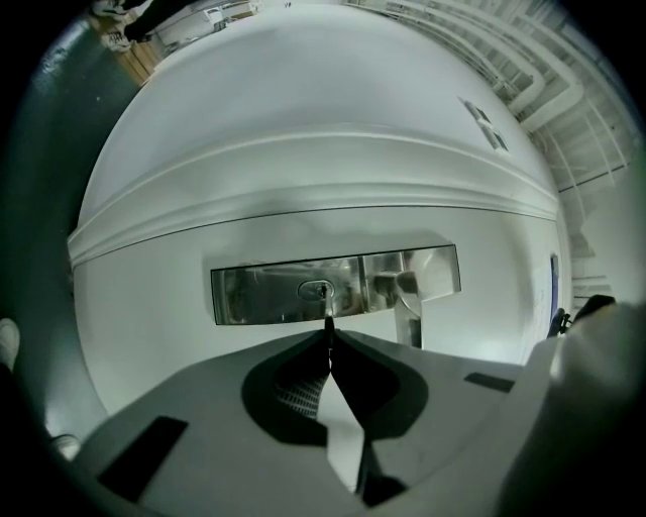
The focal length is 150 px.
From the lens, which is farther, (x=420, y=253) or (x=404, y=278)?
(x=420, y=253)

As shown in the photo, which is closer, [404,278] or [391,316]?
[404,278]

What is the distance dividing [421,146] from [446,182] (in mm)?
67

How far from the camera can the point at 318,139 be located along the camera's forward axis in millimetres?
166

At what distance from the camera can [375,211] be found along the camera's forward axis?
0.605 ft

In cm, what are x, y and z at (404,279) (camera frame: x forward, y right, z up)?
(12.1, 6.7, -1.9)

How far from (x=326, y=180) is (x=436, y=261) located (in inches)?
6.91

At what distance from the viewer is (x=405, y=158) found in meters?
0.176

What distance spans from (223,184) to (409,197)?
0.824ft

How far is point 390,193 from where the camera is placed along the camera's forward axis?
0.183 m

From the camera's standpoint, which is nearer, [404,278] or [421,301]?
[404,278]

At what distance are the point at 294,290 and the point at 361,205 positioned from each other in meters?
0.131

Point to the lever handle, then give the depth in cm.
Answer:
(408,309), 11.3 cm

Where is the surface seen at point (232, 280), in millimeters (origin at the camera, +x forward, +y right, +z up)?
(163, -109, -27)

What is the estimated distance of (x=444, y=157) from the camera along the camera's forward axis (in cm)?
17.7

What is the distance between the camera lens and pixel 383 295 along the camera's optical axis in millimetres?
161

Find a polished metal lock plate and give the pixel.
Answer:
(272, 289)

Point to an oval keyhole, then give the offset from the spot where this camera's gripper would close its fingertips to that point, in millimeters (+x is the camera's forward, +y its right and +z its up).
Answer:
(315, 289), offset (55, -19, 18)

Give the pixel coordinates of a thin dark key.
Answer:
(328, 326)

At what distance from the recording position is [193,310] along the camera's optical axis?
0.162m

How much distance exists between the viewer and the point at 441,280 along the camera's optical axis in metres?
0.172
